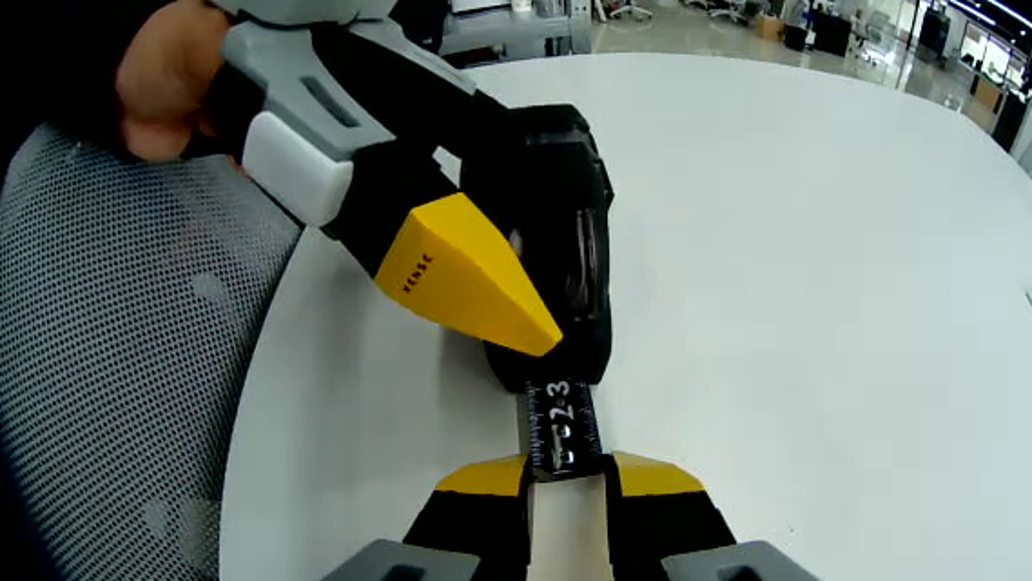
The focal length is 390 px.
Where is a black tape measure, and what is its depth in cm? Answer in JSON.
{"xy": [557, 409], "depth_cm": 11.8}
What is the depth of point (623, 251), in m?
0.189
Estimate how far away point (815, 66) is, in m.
2.513
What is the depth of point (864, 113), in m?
0.335
